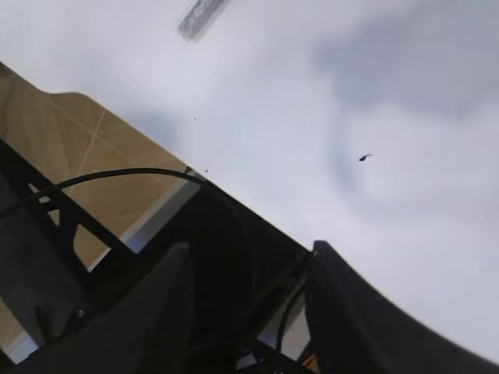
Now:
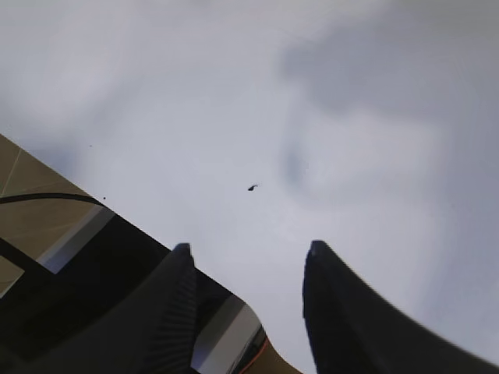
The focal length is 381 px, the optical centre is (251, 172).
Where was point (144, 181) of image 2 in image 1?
[246, 153]
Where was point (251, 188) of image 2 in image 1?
[362, 159]
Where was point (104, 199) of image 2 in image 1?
[205, 171]
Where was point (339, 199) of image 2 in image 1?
[466, 170]
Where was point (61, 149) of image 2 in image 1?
[164, 122]
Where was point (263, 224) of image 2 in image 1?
[375, 197]
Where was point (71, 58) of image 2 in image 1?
[176, 30]
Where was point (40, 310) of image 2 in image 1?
[130, 285]
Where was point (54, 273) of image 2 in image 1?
[136, 253]
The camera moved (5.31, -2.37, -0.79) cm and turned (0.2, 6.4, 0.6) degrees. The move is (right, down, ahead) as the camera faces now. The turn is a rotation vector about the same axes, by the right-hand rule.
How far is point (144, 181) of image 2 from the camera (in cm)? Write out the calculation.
Match in image 1: (246, 153)
Lens distortion: small
Corrected for the turn = (246, 153) rotated by (-0.2, -6.4, -0.6) degrees = (203, 154)
Disparity in x = 203 - 144 = 59 px
Pixels from centre = 203 - 251 = -48 px
Depth = (focal length * move right - pixels from centre * move ahead) / disparity = (381 * 5.31 - (-48) * (-0.79)) / 59 = (2023.11 - 37.92) / 59 = 1985.19 / 59 = 33.6 cm
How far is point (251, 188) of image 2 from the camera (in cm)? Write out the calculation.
Match in image 1: (362, 159)
Lens distortion: small
Corrected for the turn = (362, 159) rotated by (-0.2, -6.4, -0.6) degrees = (317, 160)
Disparity in x = 317 - 251 = 66 px
Pixels from centre = 317 - 251 = 66 px
Depth = (focal length * move right - pixels from centre * move ahead) / disparity = (381 * 5.31 - 66 * (-0.79)) / 66 = (2023.11 - (-52.14)) / 66 = 2075.25 / 66 = 31.4 cm
